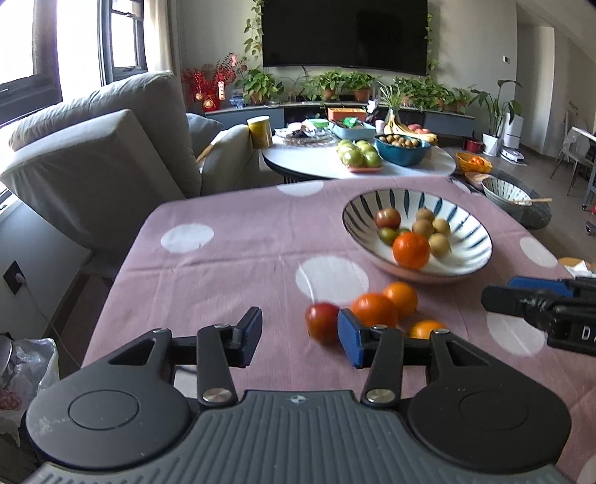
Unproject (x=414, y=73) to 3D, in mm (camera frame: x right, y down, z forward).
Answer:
(1144, -1721, 2151)

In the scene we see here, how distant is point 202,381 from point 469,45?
3.457 metres

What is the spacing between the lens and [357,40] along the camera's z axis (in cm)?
193.9

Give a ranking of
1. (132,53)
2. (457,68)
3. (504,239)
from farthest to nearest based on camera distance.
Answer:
(457,68) → (132,53) → (504,239)

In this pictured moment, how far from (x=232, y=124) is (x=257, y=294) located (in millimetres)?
2223

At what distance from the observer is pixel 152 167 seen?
50.5 cm

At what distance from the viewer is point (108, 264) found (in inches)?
32.21

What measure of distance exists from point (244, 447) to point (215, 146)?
85.3 cm

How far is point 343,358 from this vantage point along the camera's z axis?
197mm

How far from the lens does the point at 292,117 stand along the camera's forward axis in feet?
7.173

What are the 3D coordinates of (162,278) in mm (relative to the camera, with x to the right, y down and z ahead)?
(-142, 31, 269)

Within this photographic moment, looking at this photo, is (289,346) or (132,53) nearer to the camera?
(289,346)

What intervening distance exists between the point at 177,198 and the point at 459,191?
0.612 metres

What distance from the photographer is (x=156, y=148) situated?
52.2 centimetres

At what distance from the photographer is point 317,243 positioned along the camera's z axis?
315 millimetres

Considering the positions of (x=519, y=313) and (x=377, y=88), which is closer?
(x=519, y=313)

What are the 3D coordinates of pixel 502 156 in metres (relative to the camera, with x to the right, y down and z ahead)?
(2.387, -1.085, 2.466)

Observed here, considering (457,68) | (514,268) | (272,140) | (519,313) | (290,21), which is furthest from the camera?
(457,68)

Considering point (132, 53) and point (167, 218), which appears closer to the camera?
point (167, 218)

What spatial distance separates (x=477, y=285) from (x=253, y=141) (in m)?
0.950

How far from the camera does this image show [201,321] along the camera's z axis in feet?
0.741

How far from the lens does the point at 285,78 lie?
2.153m

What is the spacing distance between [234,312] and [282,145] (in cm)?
92.1
